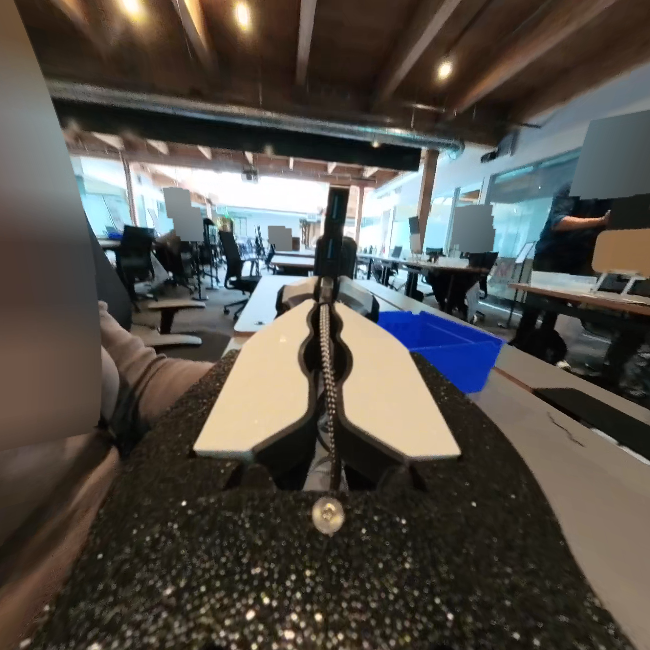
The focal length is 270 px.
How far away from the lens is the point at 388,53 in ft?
12.01

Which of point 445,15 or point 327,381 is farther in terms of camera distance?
point 445,15

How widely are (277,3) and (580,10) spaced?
2990mm

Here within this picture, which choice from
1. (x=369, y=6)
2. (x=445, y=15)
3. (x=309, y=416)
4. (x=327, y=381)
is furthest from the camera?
(x=369, y=6)

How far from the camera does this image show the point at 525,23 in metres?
3.04

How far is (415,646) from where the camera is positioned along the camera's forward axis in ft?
0.12

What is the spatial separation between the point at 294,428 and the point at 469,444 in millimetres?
43

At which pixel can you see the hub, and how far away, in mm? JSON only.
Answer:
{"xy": [334, 218], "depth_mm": 138}

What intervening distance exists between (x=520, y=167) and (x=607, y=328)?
3.02 m

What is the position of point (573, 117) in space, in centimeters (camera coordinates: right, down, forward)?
(345.5, -288.5, 379.4)

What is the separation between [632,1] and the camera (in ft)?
8.93

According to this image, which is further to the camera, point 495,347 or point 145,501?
point 495,347

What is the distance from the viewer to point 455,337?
0.55 metres

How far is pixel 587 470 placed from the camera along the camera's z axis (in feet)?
1.07

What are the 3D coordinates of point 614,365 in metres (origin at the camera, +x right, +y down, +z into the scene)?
(2.237, 0.312, 2.106)

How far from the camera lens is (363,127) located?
4.39m

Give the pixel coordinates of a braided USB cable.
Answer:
(328,369)

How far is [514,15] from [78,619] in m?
4.97

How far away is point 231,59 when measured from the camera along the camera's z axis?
395.3 centimetres
